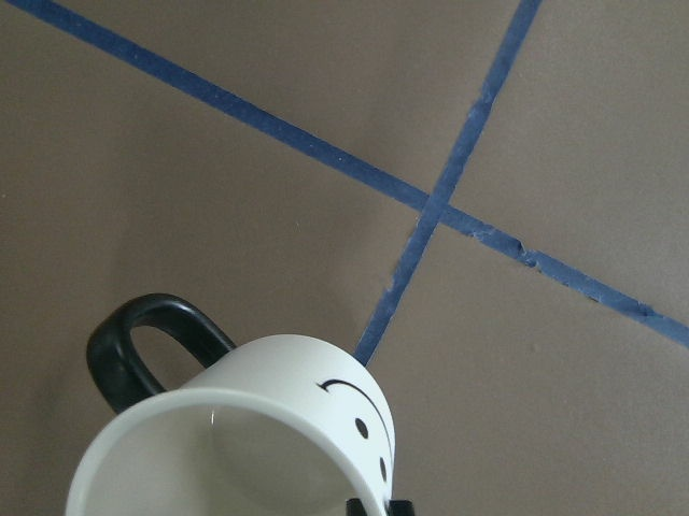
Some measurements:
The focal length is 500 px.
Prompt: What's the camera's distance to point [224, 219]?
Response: The camera is separated from point [224, 219] by 0.242 m.

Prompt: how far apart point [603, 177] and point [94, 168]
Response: The distance of point [603, 177] from point [94, 168] is about 0.252 m.

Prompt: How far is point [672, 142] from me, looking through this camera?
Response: The depth of point [672, 142] is 0.258 m.

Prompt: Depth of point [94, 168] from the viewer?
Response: Seen from the camera, point [94, 168] lies at a depth of 0.235 m.

